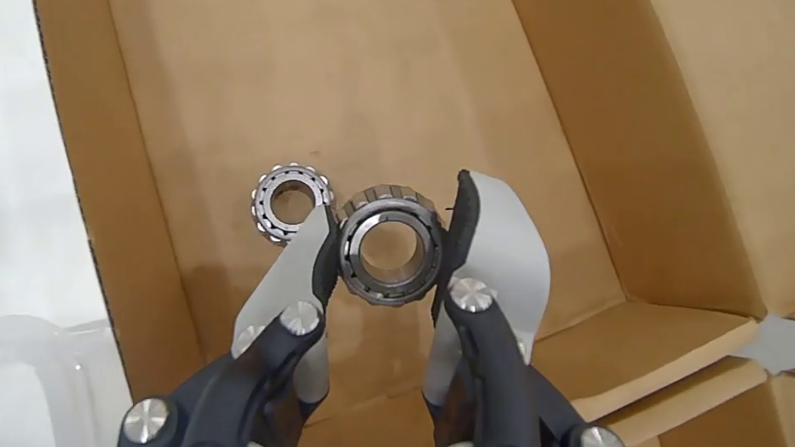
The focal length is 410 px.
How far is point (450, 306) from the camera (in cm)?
8.9
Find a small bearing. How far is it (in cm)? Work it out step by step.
Pixel: (402, 284)
Opposite edges: (391, 185), (391, 305)
Span in pixels = 305 - 185 = 120 px
True span ≈ 3.6 cm
Depth = focal length * true span / span in pixels = 410 * 3.6 / 120 = 12.3 cm
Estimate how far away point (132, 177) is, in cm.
16.0
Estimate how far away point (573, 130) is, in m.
0.196
